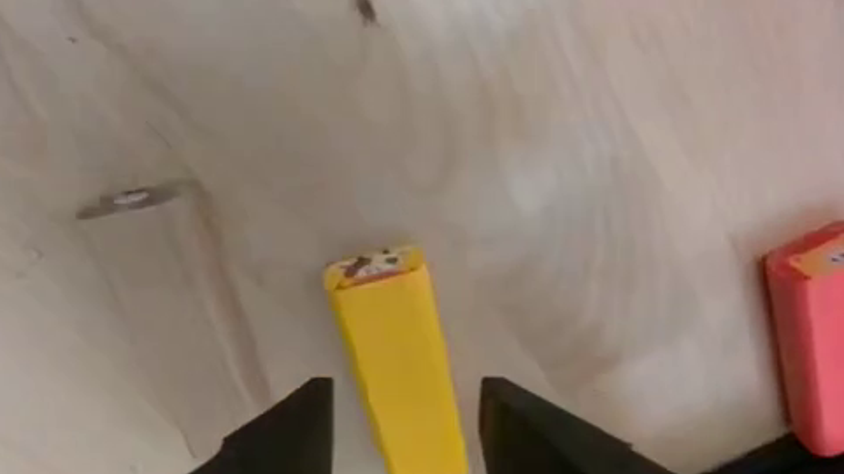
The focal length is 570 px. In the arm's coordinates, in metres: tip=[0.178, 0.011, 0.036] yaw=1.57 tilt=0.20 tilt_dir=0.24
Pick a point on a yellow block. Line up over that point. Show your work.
Yellow block: pixel (399, 367)
Where the gripper would land: (399, 318)
Gap right in the image ≈ 0.001 m
Gap up in the image ≈ -0.014 m
Image right, in the arm's axes = (cos(yaw), sin(yaw)) = (cos(1.57), sin(1.57)) = (0.001, 1.000)
Image up, in the arm's axes = (-sin(yaw), cos(yaw)) = (-1.000, 0.001)
Move = gap right × image right + gap up × image up = 0.001 × (0.001, 1.000) + (-0.014) × (-1.000, 0.001) = (0.014, 0.001) m
Goal = tip + move = (0.178, 0.011) + (0.014, 0.001) = (0.192, 0.012) m
Length of the move = √(0.014² + 0.001²) = 0.014 m
Lined up before the move (within 0.02 m)? 0.014 < 0.02, so yes
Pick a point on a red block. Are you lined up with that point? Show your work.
Red block: pixel (830, 332)
Where the gripper would land: (399, 318)
Gap right in the image ≈ 0.116 m
Gap up in the image ≈ -0.012 m
Image right, in the arm's axes = (cos(yaw), sin(yaw)) = (cos(1.57), sin(1.57)) = (0.001, 1.000)
Image up, in the arm's axes = (-sin(yaw), cos(yaw)) = (-1.000, 0.001)
Move = gap right × image right + gap up × image up = 0.116 × (0.001, 1.000) + (-0.012) × (-1.000, 0.001) = (0.012, 0.116) m
Goal = tip + move = (0.178, 0.011) + (0.012, 0.116) = (0.190, 0.127) m
Length of the move = √(0.012² + 0.116²) = 0.117 m
Lined up (within 0.02 m)? 0.117 ≥ 0.02, so no
